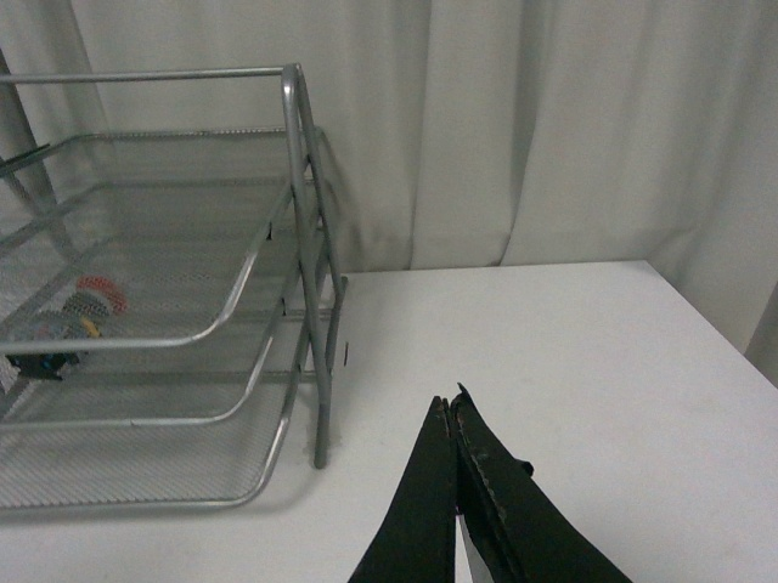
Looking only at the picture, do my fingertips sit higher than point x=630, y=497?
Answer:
Yes.
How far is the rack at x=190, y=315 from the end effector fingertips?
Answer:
21.8 centimeters.
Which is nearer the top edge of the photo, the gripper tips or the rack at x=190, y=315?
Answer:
The rack at x=190, y=315.
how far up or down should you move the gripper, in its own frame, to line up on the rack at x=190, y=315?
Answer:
Down 7.9 centimeters.
